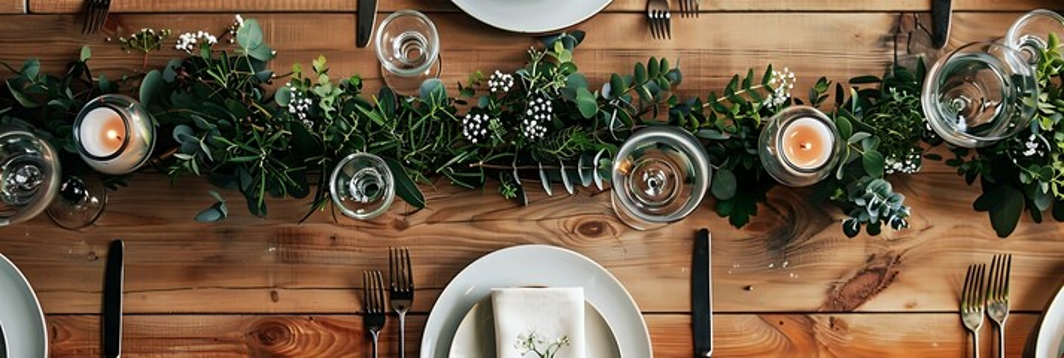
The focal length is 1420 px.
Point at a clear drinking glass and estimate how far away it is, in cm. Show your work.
Location: (979, 94)
Edge pixels: (924, 112), (1034, 76)
Size in the image = √((1034 - 924)² + (112 - 76)²) = 116 px
Real size ≈ 11.2 cm
Depth = focal length · real size / size in the image = 1420 · 11.2 / 116 = 137.1 cm
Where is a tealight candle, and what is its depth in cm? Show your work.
Location: (114, 134)
Edge pixels: (85, 106), (143, 163)
Size in the image = √((143 - 85)² + (163 - 106)²) = 81 px
Real size ≈ 7.9 cm
Depth = focal length · real size / size in the image = 1420 · 7.9 / 81 = 138.5 cm
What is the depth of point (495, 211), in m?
1.465
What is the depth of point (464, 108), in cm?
145.4
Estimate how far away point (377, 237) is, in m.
1.465
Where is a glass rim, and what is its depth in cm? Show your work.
Location: (429, 39)
Edge pixels: (374, 42), (438, 44)
Size in the image = √((438 - 374)² + (44 - 42)²) = 64 px
Real size ≈ 6.5 cm
Depth = focal length · real size / size in the image = 1420 · 6.5 / 64 = 144.2 cm
